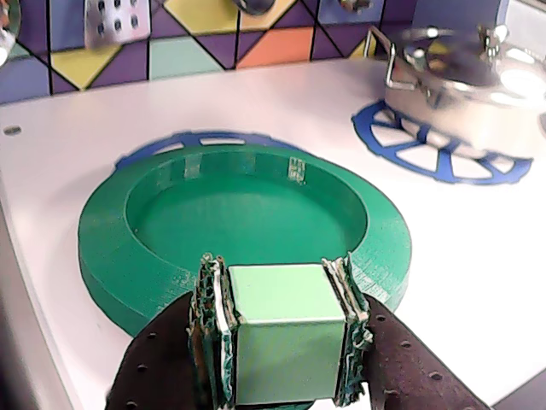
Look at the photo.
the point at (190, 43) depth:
34.7 centimetres.
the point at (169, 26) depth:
33.1 centimetres.
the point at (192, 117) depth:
31.7 centimetres.
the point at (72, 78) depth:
31.3 centimetres.
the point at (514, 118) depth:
28.4 centimetres.
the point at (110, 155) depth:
27.1 centimetres.
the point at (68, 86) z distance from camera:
31.5 centimetres.
